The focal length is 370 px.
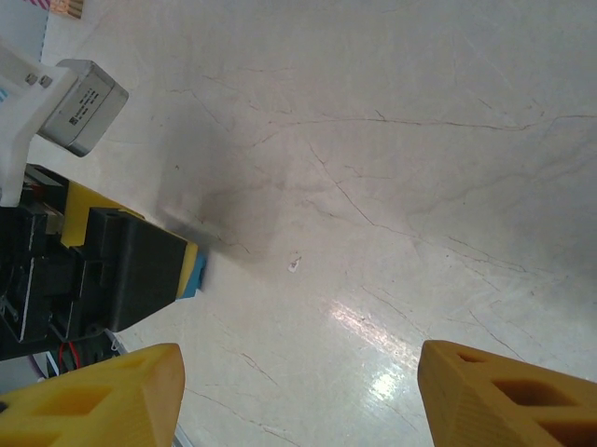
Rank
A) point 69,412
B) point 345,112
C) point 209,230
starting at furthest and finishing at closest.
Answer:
point 209,230
point 345,112
point 69,412

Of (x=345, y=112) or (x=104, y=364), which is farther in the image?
(x=345, y=112)

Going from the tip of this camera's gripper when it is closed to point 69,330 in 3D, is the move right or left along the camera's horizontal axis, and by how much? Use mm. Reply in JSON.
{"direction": "left", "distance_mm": 105}

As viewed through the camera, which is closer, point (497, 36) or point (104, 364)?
point (104, 364)

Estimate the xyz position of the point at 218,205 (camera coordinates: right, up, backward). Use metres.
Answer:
(-0.052, 0.013, -0.254)

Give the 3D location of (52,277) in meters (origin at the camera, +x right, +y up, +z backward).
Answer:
(-0.107, -0.023, -0.160)

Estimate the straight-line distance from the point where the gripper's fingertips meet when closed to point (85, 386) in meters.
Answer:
0.05

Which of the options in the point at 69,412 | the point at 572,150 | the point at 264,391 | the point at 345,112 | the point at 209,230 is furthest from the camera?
the point at 209,230

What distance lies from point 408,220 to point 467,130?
0.05 m

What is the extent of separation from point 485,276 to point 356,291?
6.0 cm

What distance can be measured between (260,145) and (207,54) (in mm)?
94

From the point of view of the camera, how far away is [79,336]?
173 mm

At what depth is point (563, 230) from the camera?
132 millimetres

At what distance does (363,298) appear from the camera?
0.18 m

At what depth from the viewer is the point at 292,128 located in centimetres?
21.4

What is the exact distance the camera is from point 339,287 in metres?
0.19

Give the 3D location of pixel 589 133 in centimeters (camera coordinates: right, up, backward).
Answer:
(10.4, 3.2, -12.9)

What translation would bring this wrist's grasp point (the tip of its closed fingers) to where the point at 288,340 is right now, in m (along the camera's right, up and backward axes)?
(-0.005, -0.032, -0.119)

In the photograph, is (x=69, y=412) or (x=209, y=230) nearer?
(x=69, y=412)

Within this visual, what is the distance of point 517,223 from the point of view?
5.58 inches

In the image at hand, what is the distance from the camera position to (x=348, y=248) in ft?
0.62

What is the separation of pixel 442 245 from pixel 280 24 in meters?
0.16

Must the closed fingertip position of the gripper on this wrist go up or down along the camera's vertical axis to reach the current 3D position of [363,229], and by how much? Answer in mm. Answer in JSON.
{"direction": "up", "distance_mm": 33}

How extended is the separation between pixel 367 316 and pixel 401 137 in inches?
3.47

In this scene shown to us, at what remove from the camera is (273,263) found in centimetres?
22.1

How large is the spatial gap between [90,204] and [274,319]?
14.5cm

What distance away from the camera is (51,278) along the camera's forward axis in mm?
160
